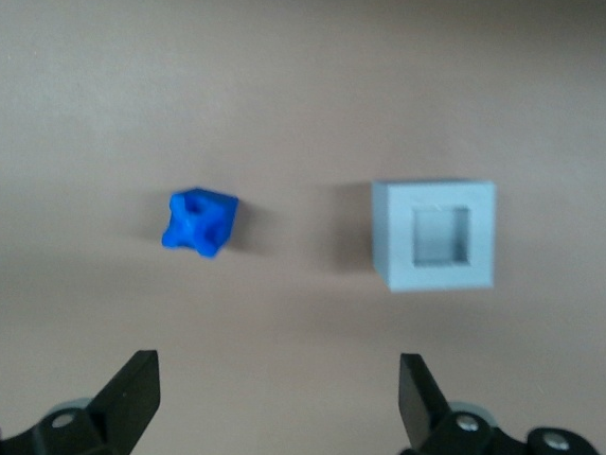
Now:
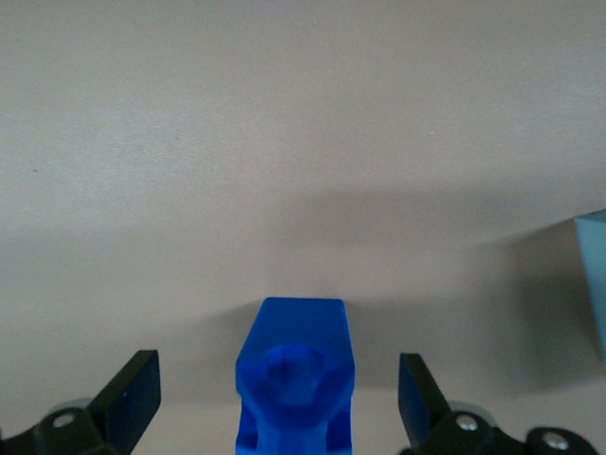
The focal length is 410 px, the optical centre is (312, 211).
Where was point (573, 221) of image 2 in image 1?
[371, 182]
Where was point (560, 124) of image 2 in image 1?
[375, 129]
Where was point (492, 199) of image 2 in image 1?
[330, 161]
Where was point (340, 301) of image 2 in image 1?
[237, 199]
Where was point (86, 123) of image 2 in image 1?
[115, 65]
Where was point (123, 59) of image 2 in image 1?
[145, 35]
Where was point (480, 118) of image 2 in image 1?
[333, 115]
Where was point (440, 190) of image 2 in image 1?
[304, 149]
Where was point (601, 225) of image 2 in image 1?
[378, 184]
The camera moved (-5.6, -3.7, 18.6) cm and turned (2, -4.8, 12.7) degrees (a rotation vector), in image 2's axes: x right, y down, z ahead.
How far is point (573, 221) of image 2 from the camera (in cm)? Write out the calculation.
Same point in image 1: (371, 182)
Lens distortion: small
Without the rotation = (371, 182) rotated by (-2, 4.8, -12.7) degrees = (400, 180)
Parallax in x = 400 - 573 = -173 px
Pixels from centre = 400 - 312 = 88 px
Depth = (focal length * move right - pixels from centre * move ahead) / parallax = (410 * (-5.6) - 88 * 18.6) / (-173) = (-2296 - 1636.8) / (-173) = -3932.8 / (-173) = 22.7 cm
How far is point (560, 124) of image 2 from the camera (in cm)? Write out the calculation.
Same point in image 1: (375, 129)
Lens distortion: small
Without the rotation = (375, 129) rotated by (-2, 4.8, -12.7) degrees = (392, 127)
Parallax in x = 392 - 560 = -168 px
Pixels from centre = 392 - 312 = 80 px
Depth = (focal length * move right - pixels from centre * move ahead) / parallax = (410 * (-5.6) - 80 * 18.6) / (-168) = (-2296 - 1488) / (-168) = -3784 / (-168) = 22.5 cm
